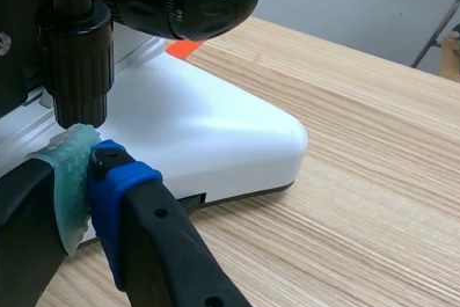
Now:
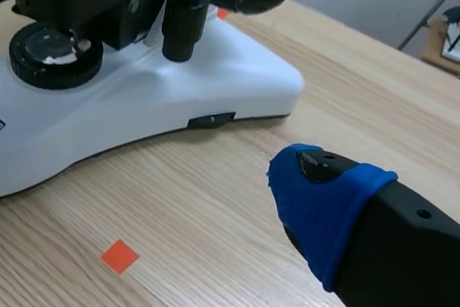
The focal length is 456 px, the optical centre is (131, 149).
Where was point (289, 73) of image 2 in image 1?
[282, 123]
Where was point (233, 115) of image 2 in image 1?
[203, 197]
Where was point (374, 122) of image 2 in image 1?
[420, 180]
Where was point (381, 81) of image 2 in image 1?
[417, 118]
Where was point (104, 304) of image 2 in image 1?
out of view
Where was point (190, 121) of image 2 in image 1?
hidden
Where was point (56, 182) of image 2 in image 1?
out of view
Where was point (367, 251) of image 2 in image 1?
on the gripper
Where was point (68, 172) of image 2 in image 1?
out of view
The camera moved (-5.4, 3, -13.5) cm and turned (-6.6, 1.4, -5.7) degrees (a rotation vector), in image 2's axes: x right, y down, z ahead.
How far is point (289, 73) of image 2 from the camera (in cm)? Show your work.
In image 1: (282, 123)
Lens distortion: small
Corrected for the turn = (282, 123) rotated by (6.6, -1.4, 5.7) degrees = (276, 85)
Disparity in x = 276 - 289 = -13 px
Pixels from centre = 276 - 131 = 145 px
Depth = (focal length · move right - pixels from centre · move ahead) / disparity = (456 · (-5.4) - 145 · (-13.5)) / (-13) = (-2462.4 - (-1957.5)) / (-13) = -504.9 / (-13) = 38.8 cm
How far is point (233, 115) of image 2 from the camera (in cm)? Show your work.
In image 1: (203, 197)
Lens distortion: small
Corrected for the turn = (203, 197) rotated by (6.6, -1.4, 5.7) degrees = (189, 151)
Disparity in x = 189 - 233 = -44 px
Pixels from centre = 189 - 131 = 58 px
Depth = (focal length · move right - pixels from centre · move ahead) / disparity = (456 · (-5.4) - 58 · (-13.5)) / (-44) = (-2462.4 - (-783)) / (-44) = -1679.4 / (-44) = 38.2 cm
